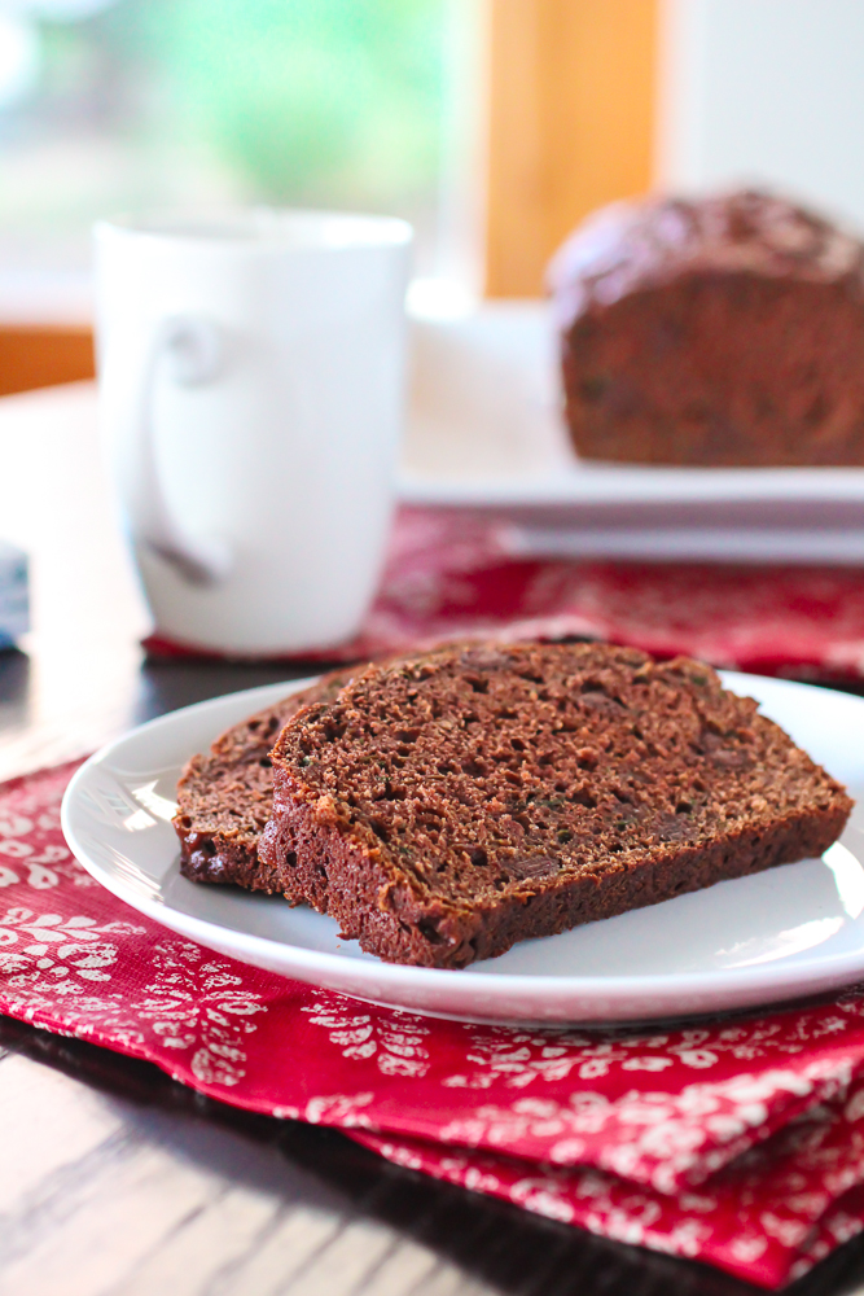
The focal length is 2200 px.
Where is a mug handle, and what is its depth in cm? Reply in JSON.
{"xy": [143, 471], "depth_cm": 54.7}
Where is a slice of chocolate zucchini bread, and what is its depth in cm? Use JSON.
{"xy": [529, 795], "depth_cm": 42.9}
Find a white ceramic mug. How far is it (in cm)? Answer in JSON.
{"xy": [255, 416], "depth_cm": 55.3}
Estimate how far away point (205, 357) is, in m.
0.547
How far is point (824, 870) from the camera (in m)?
0.438
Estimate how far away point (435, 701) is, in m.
0.445
